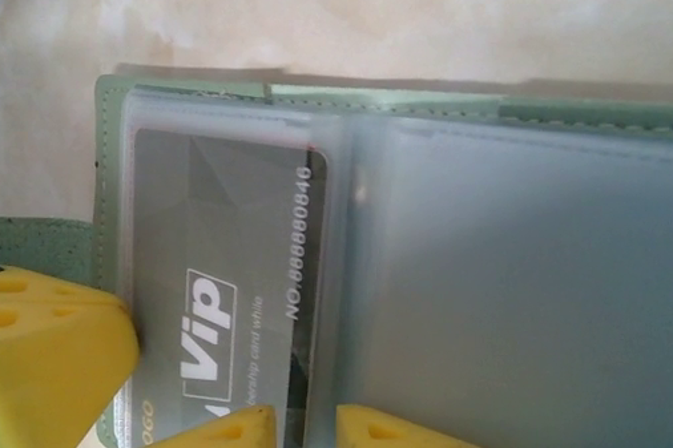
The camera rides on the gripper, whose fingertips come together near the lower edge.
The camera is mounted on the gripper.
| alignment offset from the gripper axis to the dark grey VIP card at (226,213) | Left 16 millimeters, up 32 millimeters. |
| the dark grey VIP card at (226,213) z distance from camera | 102 millimeters. |
